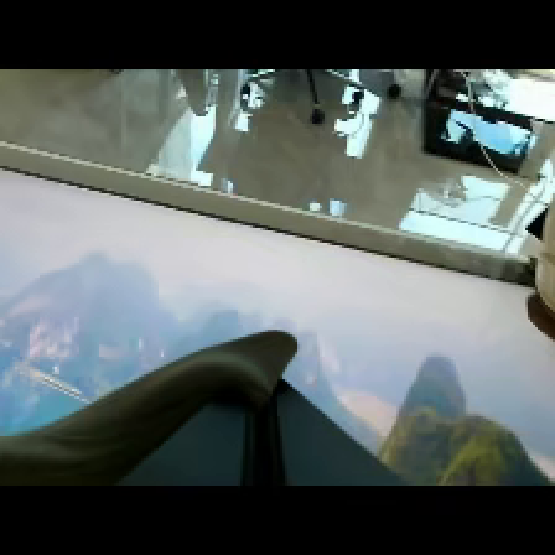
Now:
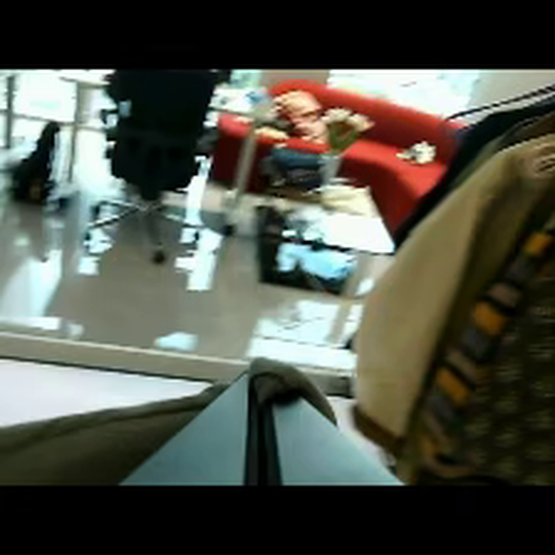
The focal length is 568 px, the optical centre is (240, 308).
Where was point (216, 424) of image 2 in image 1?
on the gripper
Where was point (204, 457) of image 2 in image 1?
on the gripper
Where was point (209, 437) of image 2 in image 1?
on the gripper
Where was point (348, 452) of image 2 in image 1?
on the gripper
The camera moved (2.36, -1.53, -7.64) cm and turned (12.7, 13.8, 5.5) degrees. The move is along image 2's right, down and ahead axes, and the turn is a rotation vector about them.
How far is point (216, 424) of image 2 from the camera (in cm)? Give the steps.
Match in image 1: it moves with the camera, so can't triangulate
Depth ≈ 12.5 cm
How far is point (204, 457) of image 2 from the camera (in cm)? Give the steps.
Match in image 1: it moves with the camera, so can't triangulate
Depth ≈ 10.9 cm
